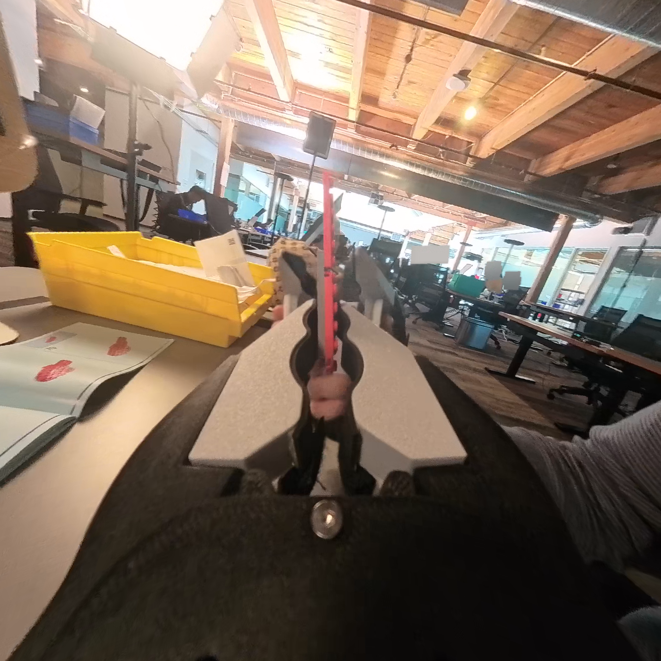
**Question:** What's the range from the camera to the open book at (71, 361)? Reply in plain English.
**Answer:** From the viewpoint of this photo, the open book at (71, 361) is 11 inches away.

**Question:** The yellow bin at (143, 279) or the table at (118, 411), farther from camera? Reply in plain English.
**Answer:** Comparing the table at (118, 411) and the yellow bin at (143, 279), the more distant object is the yellow bin.

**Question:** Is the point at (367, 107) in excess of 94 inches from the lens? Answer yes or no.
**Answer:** yes

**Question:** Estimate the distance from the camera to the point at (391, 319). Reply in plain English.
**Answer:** The point at (391, 319) lies at roughly 8 inches from the camera.

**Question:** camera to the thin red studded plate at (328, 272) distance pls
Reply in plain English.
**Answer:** The thin red studded plate at (328, 272) has a depth from the camera of 5 inches.

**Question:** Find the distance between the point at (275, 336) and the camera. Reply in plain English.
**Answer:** The z-distance from the camera to the point at (275, 336) is 4 inches.

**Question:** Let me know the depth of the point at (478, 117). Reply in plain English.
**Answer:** The z-distance from the camera to the point at (478, 117) is 169 inches.

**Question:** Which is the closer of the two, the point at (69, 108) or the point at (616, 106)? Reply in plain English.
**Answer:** Of the point at (69, 108) and the point at (616, 106), the lower depth value goes to the point at (69, 108).

